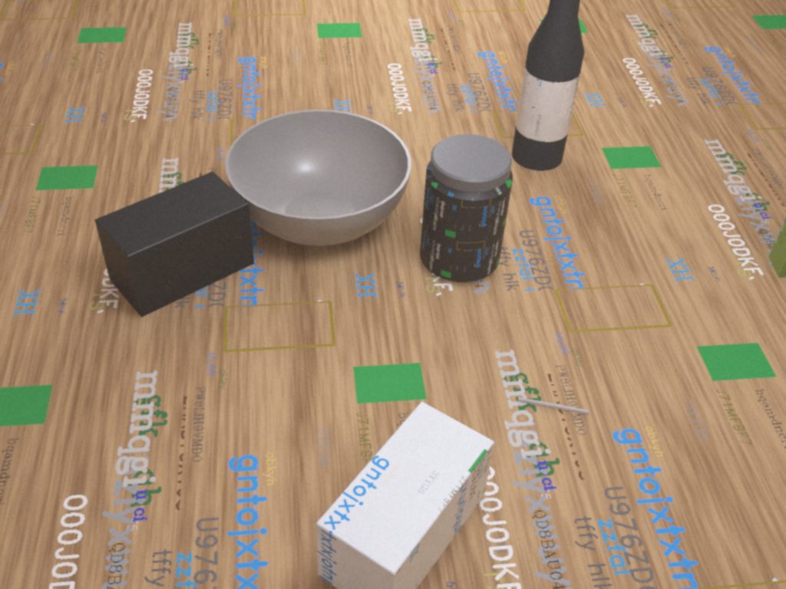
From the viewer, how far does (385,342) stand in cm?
82.8

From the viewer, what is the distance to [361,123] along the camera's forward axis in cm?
96.9

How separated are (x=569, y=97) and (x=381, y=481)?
1.711 ft

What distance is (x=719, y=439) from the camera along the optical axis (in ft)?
2.498

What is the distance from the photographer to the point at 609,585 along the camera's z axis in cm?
66.1

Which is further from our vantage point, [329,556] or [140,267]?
[140,267]

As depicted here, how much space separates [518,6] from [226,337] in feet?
2.497

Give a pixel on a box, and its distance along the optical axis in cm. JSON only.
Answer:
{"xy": [176, 242], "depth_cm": 81.3}

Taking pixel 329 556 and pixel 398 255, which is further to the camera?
pixel 398 255

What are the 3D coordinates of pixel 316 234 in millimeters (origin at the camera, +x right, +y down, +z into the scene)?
(-73, -58, 857)

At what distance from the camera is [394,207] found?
894 mm

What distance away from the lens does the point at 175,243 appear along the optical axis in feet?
2.666

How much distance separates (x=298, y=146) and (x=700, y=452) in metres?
0.521

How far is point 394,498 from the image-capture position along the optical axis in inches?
24.57

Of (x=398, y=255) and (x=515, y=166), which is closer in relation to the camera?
(x=398, y=255)

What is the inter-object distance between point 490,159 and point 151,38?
61.3 cm

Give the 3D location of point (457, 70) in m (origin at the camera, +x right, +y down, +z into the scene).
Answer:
(0.085, -0.295, 1.184)

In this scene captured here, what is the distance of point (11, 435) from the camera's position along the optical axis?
2.419ft
